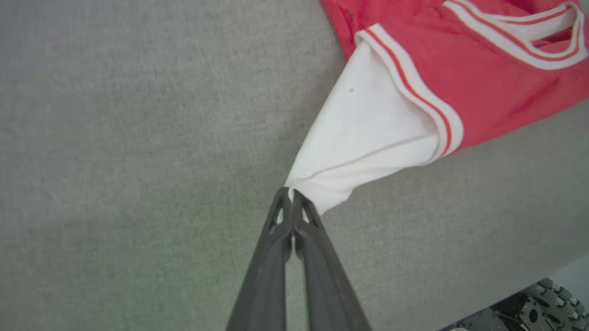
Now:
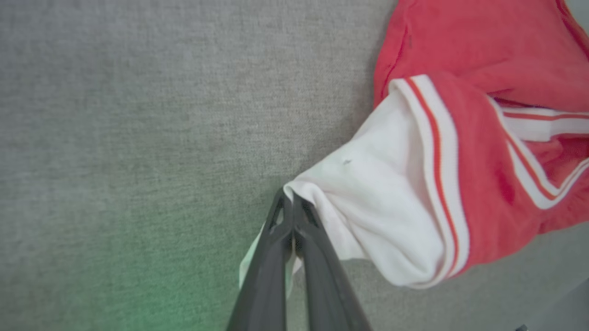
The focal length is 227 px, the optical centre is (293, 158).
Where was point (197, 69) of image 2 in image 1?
[275, 105]
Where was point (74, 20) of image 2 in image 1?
[201, 84]
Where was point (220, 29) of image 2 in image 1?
[285, 77]
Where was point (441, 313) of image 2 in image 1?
[454, 258]
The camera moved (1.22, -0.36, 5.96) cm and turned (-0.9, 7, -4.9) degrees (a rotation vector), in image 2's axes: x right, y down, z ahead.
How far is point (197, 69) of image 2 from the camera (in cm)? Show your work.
Match in image 1: (275, 105)
Lens distortion: small
Without the rotation = (275, 105) rotated by (0.9, -7, 4.9) degrees = (251, 98)
Disparity in x = 251 - 197 = 54 px
Pixels from centre = 251 - 293 = -42 px
Depth = (focal length · move right - pixels from centre · move ahead) / disparity = (227 · 1.22 - (-42) · 5.96) / 54 = (276.94 - (-250.32)) / 54 = 527.26 / 54 = 9.8 cm
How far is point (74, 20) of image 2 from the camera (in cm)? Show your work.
Match in image 1: (201, 84)
Lens distortion: too large to triangulate
Depth by eye ≈ 8.7 cm
